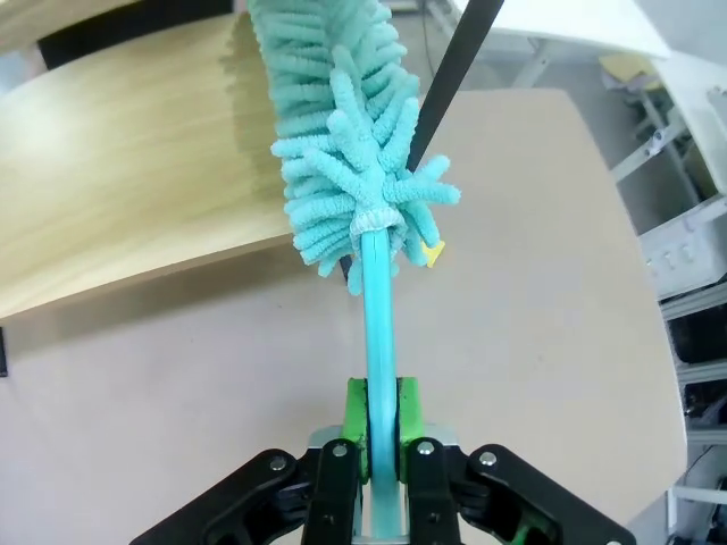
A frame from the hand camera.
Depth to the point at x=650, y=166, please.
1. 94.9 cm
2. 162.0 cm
2
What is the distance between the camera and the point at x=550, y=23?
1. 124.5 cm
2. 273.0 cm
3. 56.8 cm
3
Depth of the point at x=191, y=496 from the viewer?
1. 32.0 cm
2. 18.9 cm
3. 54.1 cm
1
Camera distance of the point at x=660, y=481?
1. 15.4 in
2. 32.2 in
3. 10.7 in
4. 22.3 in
1
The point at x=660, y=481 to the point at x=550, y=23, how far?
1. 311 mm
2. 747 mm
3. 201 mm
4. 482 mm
2
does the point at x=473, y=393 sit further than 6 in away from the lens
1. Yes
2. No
1
